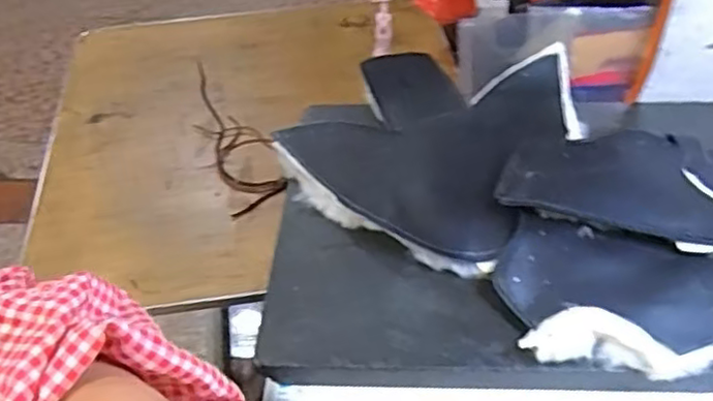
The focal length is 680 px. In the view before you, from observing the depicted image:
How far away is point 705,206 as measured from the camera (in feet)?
1.466

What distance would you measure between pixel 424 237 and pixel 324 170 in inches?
4.08

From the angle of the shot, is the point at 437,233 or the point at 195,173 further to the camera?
the point at 195,173

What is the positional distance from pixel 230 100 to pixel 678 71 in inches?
25.78

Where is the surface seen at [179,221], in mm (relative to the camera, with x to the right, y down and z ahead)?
(-226, 27, 873)

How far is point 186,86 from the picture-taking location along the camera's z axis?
1.063 metres

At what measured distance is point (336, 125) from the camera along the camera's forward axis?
57.1 centimetres

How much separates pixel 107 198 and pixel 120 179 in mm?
37

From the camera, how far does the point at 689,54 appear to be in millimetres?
543

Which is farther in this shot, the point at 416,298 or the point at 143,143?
the point at 143,143

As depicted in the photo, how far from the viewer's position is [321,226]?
0.513 meters

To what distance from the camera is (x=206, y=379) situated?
278 mm

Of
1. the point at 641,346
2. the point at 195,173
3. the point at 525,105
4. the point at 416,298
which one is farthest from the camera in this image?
the point at 195,173

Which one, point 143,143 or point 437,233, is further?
point 143,143

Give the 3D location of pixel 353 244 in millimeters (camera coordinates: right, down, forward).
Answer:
(-2, 32, 499)

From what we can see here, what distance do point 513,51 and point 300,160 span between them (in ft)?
0.692

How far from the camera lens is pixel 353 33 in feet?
3.766

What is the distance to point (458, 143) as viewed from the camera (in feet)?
1.744

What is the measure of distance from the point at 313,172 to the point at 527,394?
22.7 centimetres

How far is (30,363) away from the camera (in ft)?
0.793

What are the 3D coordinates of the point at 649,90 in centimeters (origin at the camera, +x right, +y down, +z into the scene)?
(24.4, -9.2, 57.0)

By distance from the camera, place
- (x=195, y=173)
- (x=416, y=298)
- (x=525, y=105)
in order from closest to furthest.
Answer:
(x=416, y=298) → (x=525, y=105) → (x=195, y=173)

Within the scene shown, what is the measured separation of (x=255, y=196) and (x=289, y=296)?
0.430m
